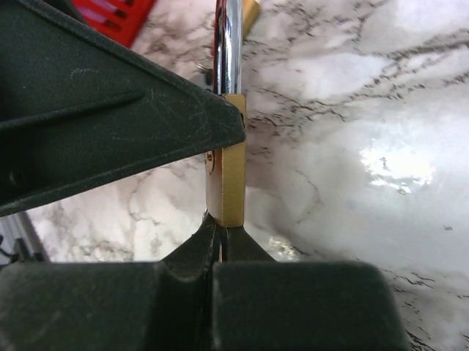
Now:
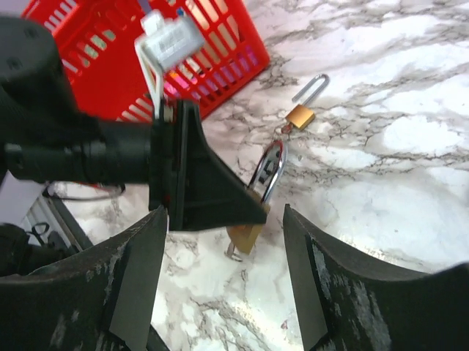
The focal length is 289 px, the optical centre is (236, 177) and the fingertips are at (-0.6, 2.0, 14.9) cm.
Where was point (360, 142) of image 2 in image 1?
[348, 34]
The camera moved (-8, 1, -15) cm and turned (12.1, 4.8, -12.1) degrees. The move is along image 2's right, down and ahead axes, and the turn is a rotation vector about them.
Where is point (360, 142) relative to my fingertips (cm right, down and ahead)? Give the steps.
Same point in image 1: (348, 34)
Lens distortion: small
Corrected for the turn = (348, 34) rotated by (-12.1, -4.8, 12.1) degrees = (333, 127)
Disparity in x = 333 - 360 = -27 px
Pixels from centre = 333 - 236 = 97 px
Depth = (focal length * move right - pixels from centre * move ahead) / disparity = (289 * (-8) - 97 * (-15)) / (-27) = (-2312 - (-1455)) / (-27) = -857 / (-27) = 31.7 cm
Right of the camera: about 13.8 cm
Down from the camera: about -3.8 cm
Offset = (right, down, depth) - fingertips = (13.8, -3.8, 31.7) - (-0.6, 2.0, 14.9) = (14.4, -5.8, 16.8) cm
Between the fingers? no
